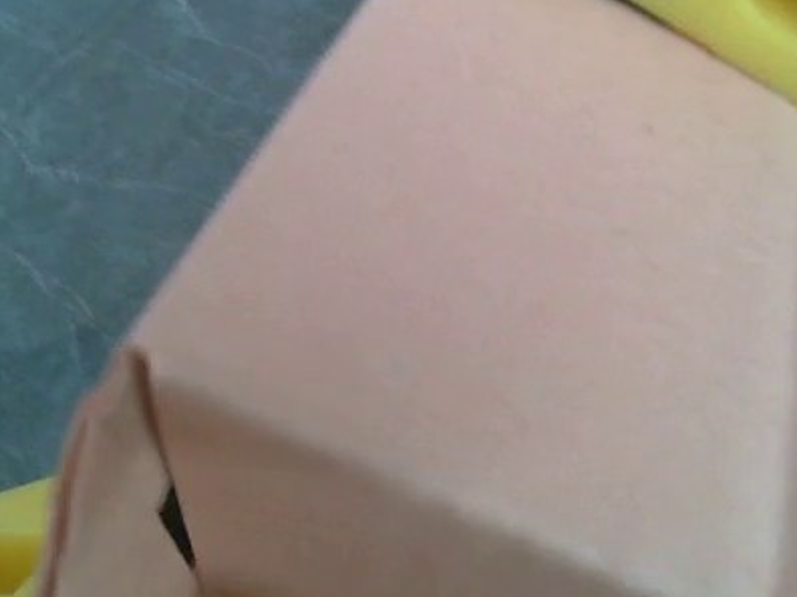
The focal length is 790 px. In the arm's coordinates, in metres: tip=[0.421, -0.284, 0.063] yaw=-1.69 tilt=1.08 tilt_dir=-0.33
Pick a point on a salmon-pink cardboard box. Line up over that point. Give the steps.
Salmon-pink cardboard box: at (482, 386)
Spot straight below the gripper: (416, 485)
Offset right in the picture ~ -0.016 m, after correcting for the viewing angle (in raw pixels, the point is right of the landing spot)
Offset up in the picture ~ -0.009 m, after correcting for the viewing angle (in raw pixels, the point is above the landing spot)
Picture right, in the arm's axes = (cos(yaw), sin(yaw)) = (cos(-1.69), sin(-1.69)) = (-0.119, -0.993)
Picture up, in the arm's axes = (-sin(yaw), cos(yaw)) = (0.993, -0.119)
Move = offset right * picture right + offset up * picture up = -0.016 * (-0.119, -0.993) + (-0.009) * (0.993, -0.119) = (-0.007, 0.017) m
Target = tip + move = (0.421, -0.284) + (-0.007, 0.017) = (0.414, -0.267) m
Length of the move = sqrt((-0.007)**2 + 0.017**2) = 0.018 m
Lined up already (within 0.02 m)? 0.018 < 0.02, so yes
